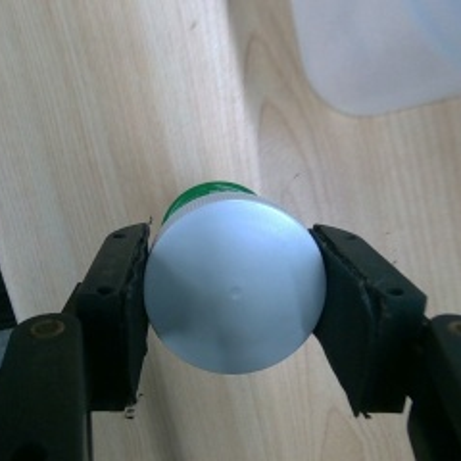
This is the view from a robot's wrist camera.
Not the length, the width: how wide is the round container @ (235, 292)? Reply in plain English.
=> The round container @ (235, 292) has a width of 39 millimeters.
